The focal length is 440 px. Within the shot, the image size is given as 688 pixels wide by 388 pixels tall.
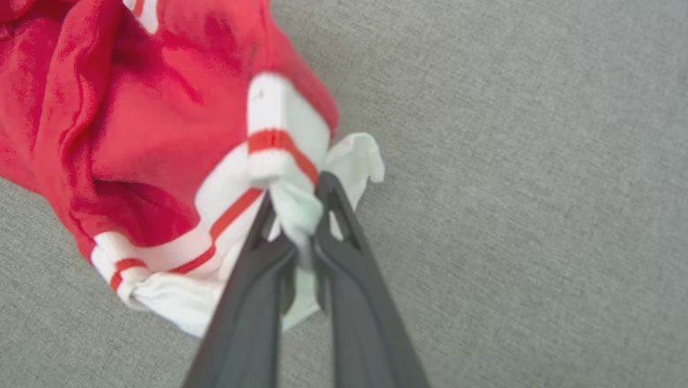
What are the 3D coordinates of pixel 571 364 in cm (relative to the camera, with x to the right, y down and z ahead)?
(10.4, 7.8, 21.1)

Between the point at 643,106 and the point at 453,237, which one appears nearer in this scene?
the point at 453,237

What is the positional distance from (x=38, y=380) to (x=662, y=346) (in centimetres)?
29.8

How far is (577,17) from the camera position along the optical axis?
249 millimetres

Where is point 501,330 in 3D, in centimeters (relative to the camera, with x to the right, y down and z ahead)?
(7.3, 6.3, 21.2)

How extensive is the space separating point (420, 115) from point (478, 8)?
75 millimetres

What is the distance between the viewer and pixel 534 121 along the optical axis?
9.17 inches

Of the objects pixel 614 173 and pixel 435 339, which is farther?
pixel 614 173

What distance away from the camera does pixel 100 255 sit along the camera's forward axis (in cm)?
13.6

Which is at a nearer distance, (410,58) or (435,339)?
(435,339)

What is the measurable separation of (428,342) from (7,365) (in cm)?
20.5

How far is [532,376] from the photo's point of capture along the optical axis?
209 mm

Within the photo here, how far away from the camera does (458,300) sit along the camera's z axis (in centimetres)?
21.3

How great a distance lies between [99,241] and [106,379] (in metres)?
0.101

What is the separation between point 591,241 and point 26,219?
0.286m

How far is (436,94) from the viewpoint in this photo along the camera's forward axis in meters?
0.230

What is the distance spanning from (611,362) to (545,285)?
4.4cm

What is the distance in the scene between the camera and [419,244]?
0.713 ft

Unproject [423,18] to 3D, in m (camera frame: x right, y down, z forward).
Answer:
(0.044, -0.098, 0.238)

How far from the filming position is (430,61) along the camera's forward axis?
23.4 cm

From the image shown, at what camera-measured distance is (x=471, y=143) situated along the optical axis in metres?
0.228
